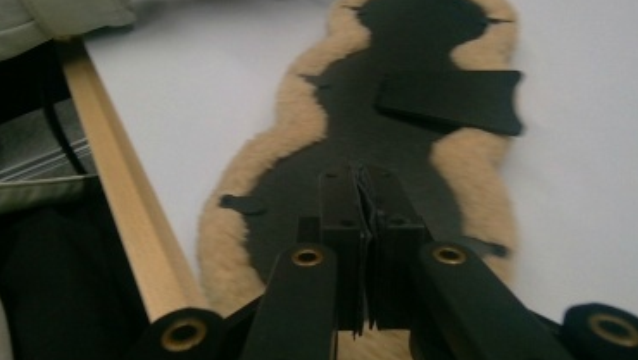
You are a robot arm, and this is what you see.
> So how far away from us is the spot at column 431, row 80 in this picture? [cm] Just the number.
21.7
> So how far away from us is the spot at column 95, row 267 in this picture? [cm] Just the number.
24.1
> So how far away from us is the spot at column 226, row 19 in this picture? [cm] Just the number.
32.7
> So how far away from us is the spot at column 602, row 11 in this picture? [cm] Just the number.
31.3
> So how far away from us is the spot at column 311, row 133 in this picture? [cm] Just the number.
20.4
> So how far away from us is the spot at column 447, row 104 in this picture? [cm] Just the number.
20.2
